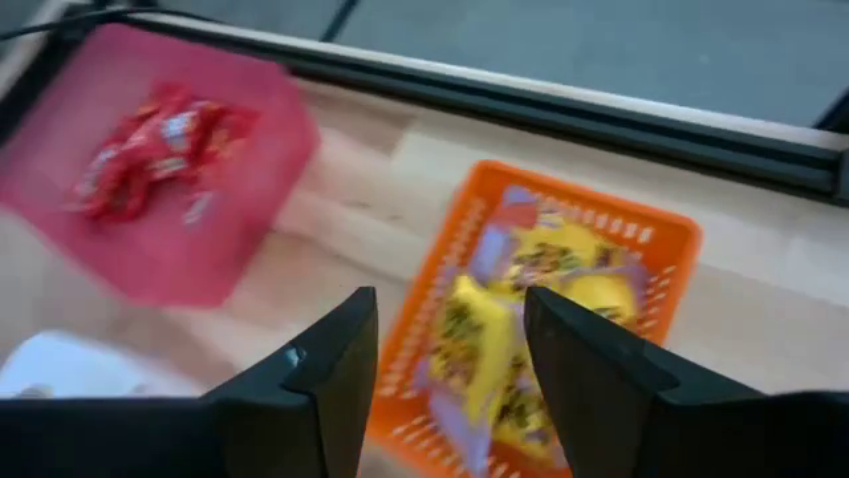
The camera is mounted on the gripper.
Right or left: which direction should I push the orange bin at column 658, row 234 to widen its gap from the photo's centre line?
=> Right
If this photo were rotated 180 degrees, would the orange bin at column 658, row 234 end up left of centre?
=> Yes
